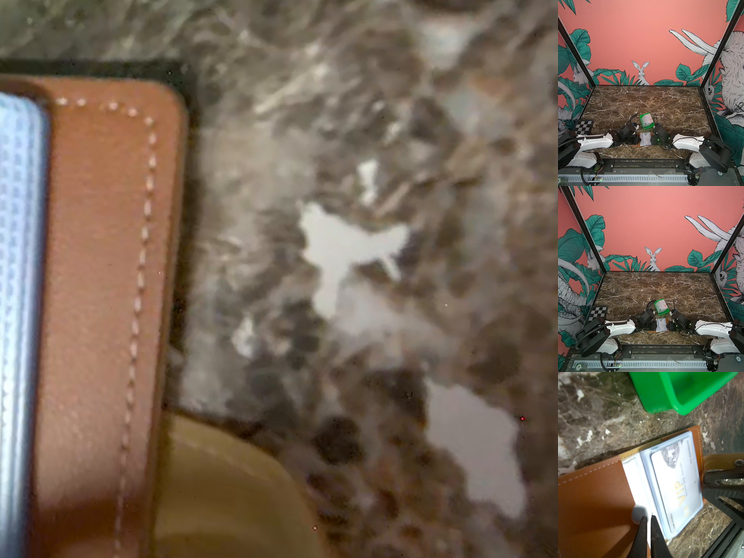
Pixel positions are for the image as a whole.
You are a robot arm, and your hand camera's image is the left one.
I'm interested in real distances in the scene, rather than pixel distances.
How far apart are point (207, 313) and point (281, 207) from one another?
1.6 centimetres

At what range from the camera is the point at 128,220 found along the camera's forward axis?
88mm

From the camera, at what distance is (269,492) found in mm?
94

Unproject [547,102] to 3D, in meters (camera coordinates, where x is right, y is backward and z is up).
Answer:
(0.026, -0.085, 0.018)

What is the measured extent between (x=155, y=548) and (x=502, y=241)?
0.057 metres

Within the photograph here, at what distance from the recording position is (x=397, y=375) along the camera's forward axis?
0.300 ft

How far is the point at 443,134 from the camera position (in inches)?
3.43

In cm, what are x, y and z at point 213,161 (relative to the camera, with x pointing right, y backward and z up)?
(-0.9, -9.1, 1.4)

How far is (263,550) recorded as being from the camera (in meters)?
0.095

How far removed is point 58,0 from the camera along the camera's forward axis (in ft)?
0.296

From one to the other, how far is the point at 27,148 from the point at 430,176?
0.049m

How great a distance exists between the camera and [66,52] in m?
0.091

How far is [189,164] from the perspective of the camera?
91mm

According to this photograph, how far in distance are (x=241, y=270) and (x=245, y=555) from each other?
0.035m
